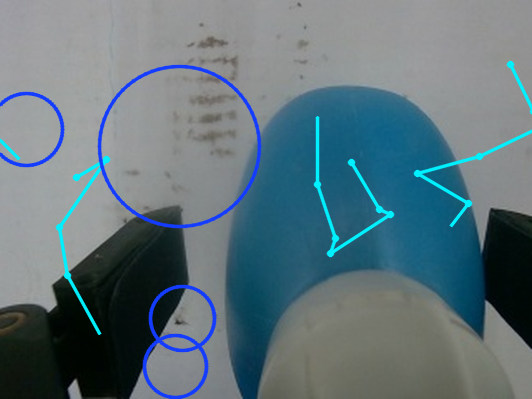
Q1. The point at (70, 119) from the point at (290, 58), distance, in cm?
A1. About 14.2 cm

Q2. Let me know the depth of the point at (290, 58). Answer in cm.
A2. About 21.6 cm

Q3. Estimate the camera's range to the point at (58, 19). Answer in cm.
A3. About 22.7 cm

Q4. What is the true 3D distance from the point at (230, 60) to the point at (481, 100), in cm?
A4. About 15.4 cm

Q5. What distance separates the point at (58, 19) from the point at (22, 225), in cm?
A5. About 13.3 cm

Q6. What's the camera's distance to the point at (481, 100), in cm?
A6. About 20.8 cm

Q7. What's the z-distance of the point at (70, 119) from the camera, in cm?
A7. About 23.5 cm

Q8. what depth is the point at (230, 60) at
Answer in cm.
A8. About 22.0 cm

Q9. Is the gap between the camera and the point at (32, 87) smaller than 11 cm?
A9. No

